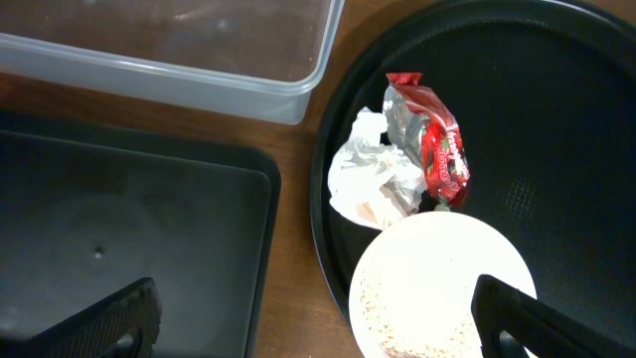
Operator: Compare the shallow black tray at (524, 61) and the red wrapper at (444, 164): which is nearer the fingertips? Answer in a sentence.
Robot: Go with the red wrapper.
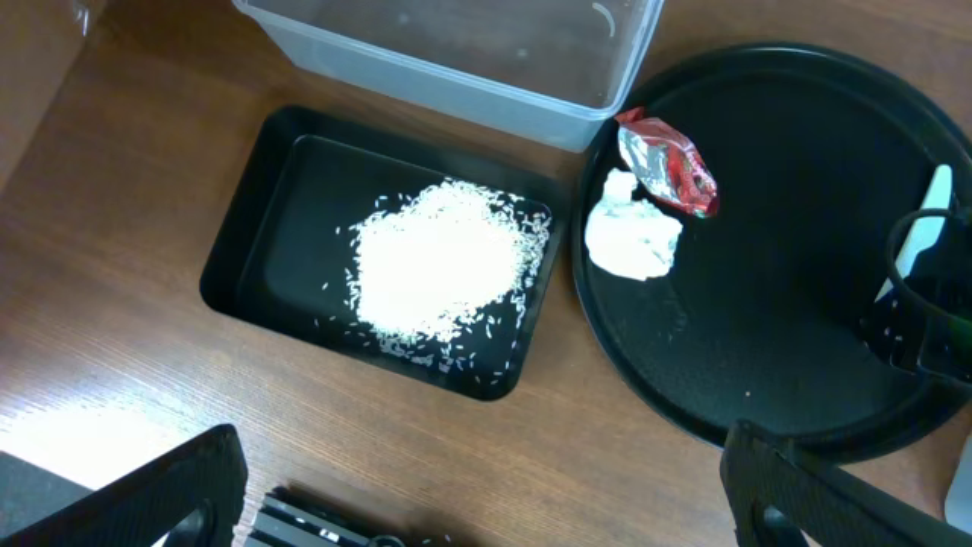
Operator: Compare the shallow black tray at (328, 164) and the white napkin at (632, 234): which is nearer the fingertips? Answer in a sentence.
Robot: Go with the white napkin.
